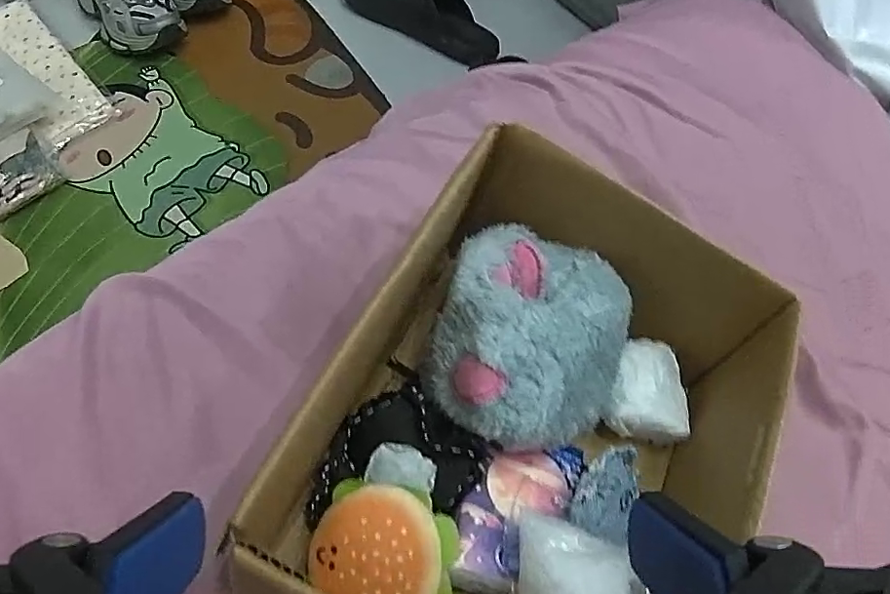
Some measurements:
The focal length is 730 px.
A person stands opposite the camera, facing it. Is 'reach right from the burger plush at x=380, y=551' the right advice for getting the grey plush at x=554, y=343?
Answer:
No.
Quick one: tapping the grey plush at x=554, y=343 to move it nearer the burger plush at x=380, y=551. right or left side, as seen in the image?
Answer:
Right.
